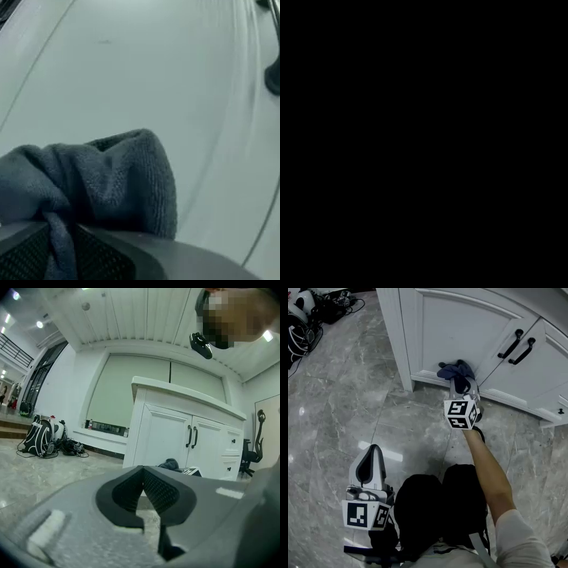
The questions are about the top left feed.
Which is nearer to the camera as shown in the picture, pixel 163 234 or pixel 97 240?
pixel 97 240

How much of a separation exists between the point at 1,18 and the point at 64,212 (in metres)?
5.229

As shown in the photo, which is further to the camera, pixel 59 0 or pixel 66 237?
pixel 59 0

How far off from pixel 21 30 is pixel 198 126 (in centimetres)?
24.5

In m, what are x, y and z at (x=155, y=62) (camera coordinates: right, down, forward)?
(0.015, -0.059, 0.125)

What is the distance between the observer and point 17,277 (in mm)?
47

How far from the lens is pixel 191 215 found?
98 millimetres

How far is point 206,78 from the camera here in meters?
0.119

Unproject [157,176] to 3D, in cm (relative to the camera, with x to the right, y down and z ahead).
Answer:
(1.1, 2.2, 10.2)

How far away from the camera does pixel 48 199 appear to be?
0.082m

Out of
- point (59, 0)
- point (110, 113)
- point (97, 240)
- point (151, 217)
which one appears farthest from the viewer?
point (59, 0)

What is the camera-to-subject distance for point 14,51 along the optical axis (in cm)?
14.4

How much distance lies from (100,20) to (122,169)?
152 mm

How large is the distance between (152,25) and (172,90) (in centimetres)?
6.9

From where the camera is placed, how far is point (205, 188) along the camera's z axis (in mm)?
102

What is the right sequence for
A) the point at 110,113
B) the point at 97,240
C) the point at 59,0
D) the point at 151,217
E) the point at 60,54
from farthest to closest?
the point at 59,0 → the point at 60,54 → the point at 110,113 → the point at 151,217 → the point at 97,240

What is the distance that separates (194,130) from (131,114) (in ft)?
0.142

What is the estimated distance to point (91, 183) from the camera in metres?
0.091

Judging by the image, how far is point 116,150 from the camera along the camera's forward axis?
0.102m

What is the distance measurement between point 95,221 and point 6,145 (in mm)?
115

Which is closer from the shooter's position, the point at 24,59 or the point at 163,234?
the point at 163,234

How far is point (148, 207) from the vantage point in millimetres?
98

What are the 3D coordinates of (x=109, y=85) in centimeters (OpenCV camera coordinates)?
(-2.2, -4.4, 12.4)
